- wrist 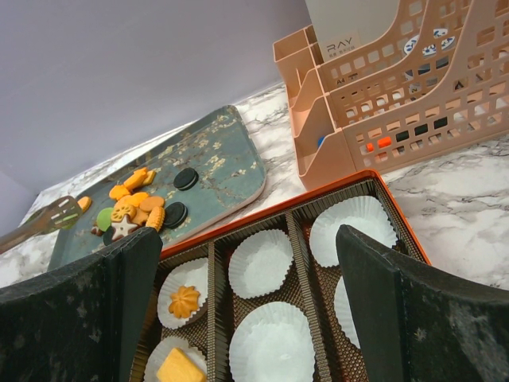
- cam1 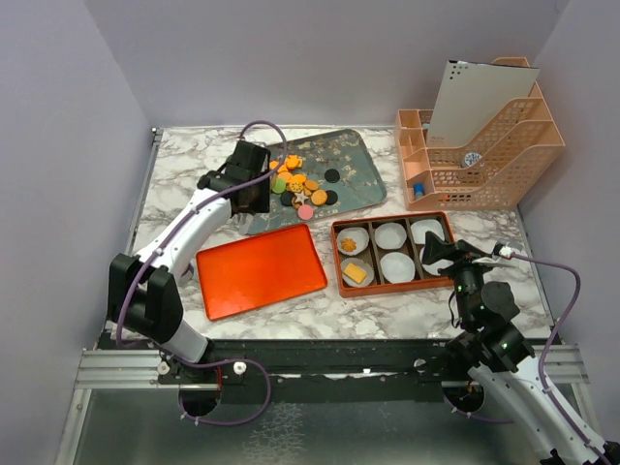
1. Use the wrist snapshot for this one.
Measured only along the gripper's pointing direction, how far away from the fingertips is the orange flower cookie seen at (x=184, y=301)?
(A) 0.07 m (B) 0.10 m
(A)
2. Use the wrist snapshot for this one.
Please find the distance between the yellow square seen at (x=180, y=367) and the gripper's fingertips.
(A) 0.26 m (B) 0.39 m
(A)
